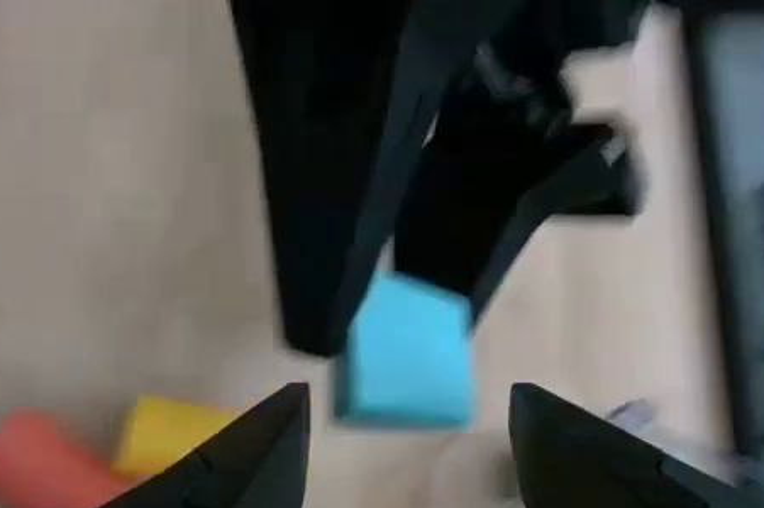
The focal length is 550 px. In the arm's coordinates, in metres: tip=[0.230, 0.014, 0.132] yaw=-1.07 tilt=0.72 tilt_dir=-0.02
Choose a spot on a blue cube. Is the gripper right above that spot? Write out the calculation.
Blue cube: at (405, 380)
Going straight down, the gripper lands at: (412, 402)
Error right in the picture ~ -0.003 m
Error up in the picture ~ 0.004 m
Picture right, in the arm's axes = (cos(yaw), sin(yaw)) = (cos(-1.07), sin(-1.07)) = (0.480, -0.877)
Picture up, in the arm's axes = (-sin(yaw), cos(yaw)) = (0.877, 0.480)
Move = error right * picture right + error up * picture up = -0.003 * (0.480, -0.877) + 0.004 * (0.877, 0.480) = (0.002, 0.005) m
New position = tip + move = (0.230, 0.014) + (0.002, 0.005) = (0.232, 0.019) m
Length of the move = sqrt(0.002**2 + 0.005**2) = 0.005 m
Lined up (within 0.02 m)? 0.005 < 0.02, so yes
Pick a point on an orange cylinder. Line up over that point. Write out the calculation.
Orange cylinder: at (33, 471)
Going straight down, the gripper lands at: (412, 402)
Error right in the picture ~ -0.077 m
Error up in the picture ~ -0.017 m
Picture right, in the arm's axes = (cos(yaw), sin(yaw)) = (cos(-1.07), sin(-1.07)) = (0.480, -0.877)
Picture up, in the arm's axes = (-sin(yaw), cos(yaw)) = (0.877, 0.480)
Move = error right * picture right + error up * picture up = -0.077 * (0.480, -0.877) + (-0.017) * (0.877, 0.480) = (-0.052, 0.059) m
New position = tip + move = (0.230, 0.014) + (-0.052, 0.059) = (0.178, 0.073) m
Length of the move = sqrt((-0.052)**2 + 0.059**2) = 0.079 m
Lined up already (within 0.02 m)? 0.079 >= 0.02, so no
